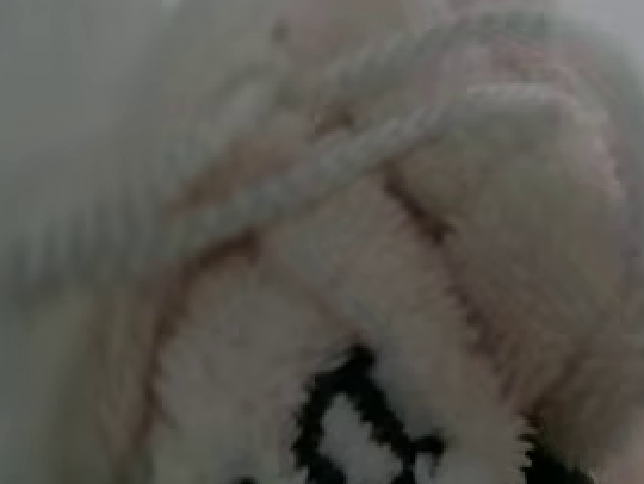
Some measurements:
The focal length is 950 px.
Q1. How far is the surface at x=387, y=67 from where the picture was taken? (Unit: inches) Just the number.
A1. 2.7

Q2. Quick one: depth of the surface at x=545, y=413? (Unit: inches) Just the number.
A2. 2.7

Q3. Please report the distance between the lens and the surface at x=277, y=394. (Unit: inches) Just the number.
A3. 2.4

